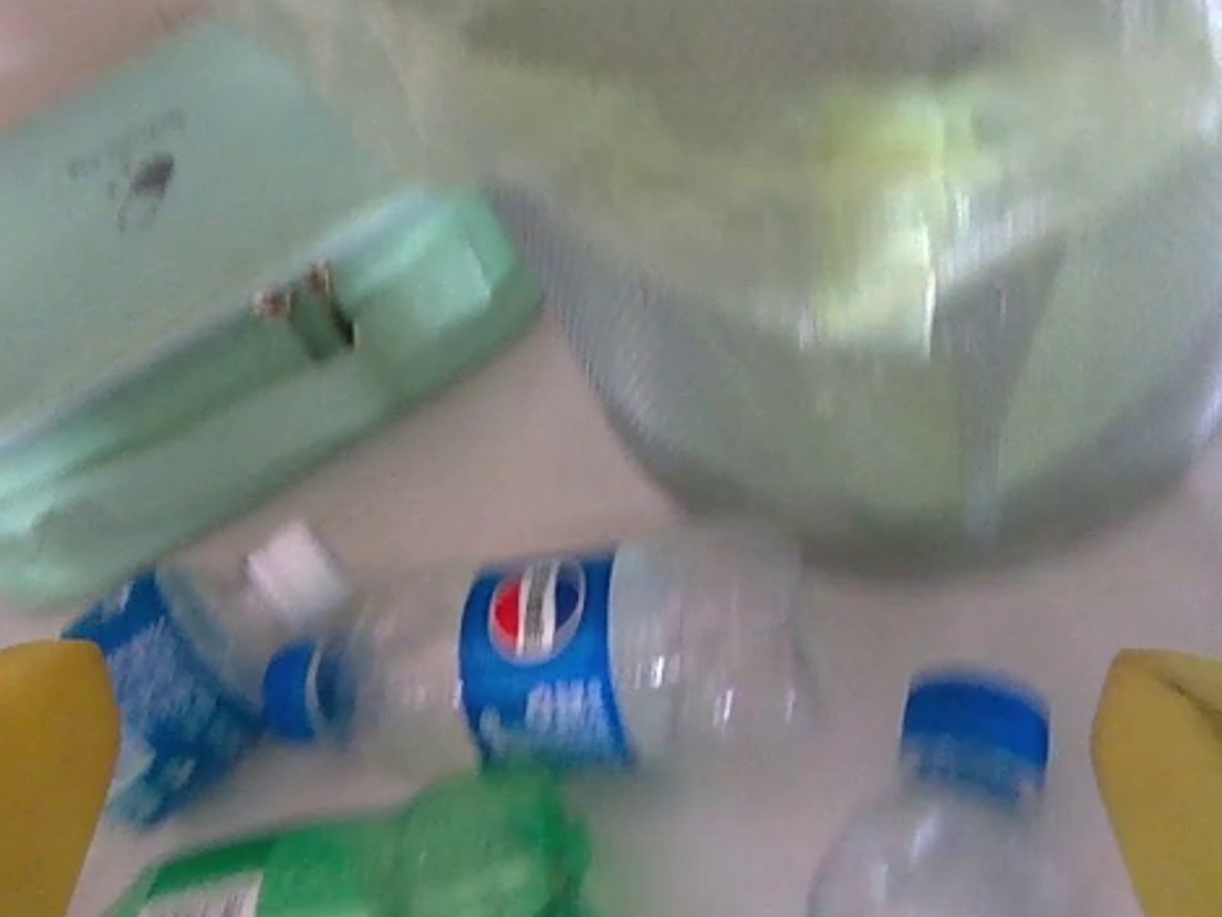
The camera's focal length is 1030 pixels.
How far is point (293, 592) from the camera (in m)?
0.31
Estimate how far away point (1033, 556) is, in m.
0.29
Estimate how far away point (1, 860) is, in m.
0.08
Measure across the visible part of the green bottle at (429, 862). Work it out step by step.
Actual size ~ 10.4 cm
Edges: (162, 862), (587, 862)
Size in the image = 587 - 162 = 425 px
